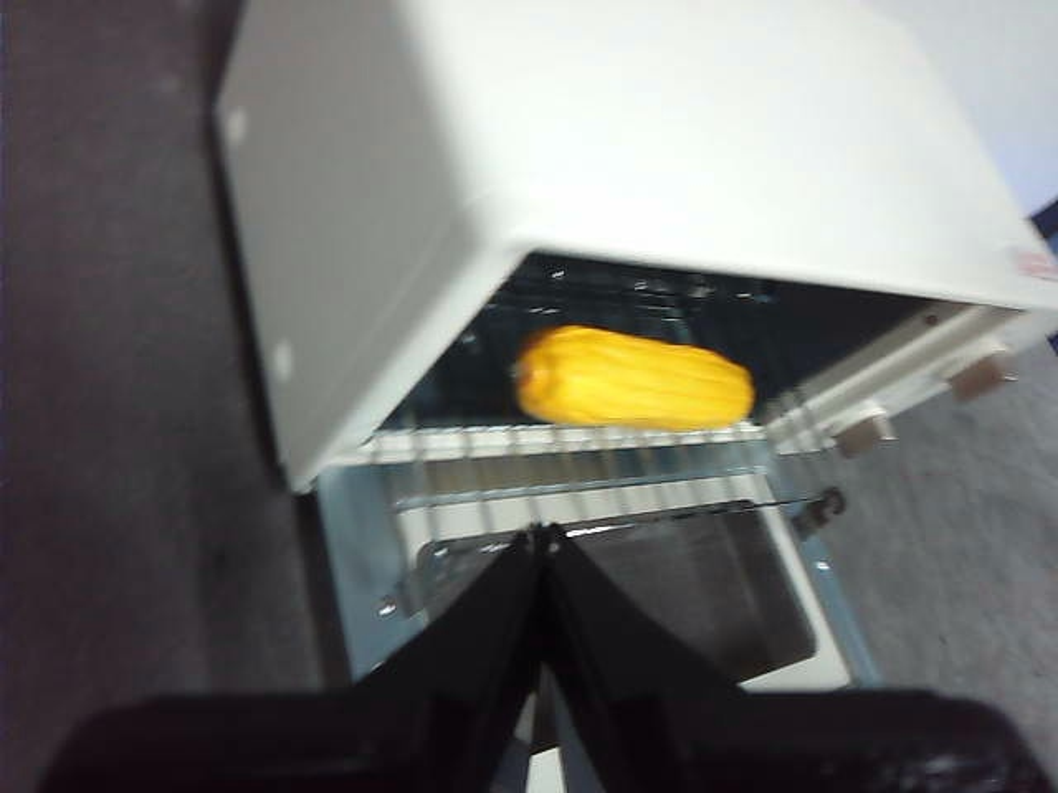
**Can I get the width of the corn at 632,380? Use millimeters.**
36 millimeters

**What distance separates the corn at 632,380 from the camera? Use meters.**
0.287 meters

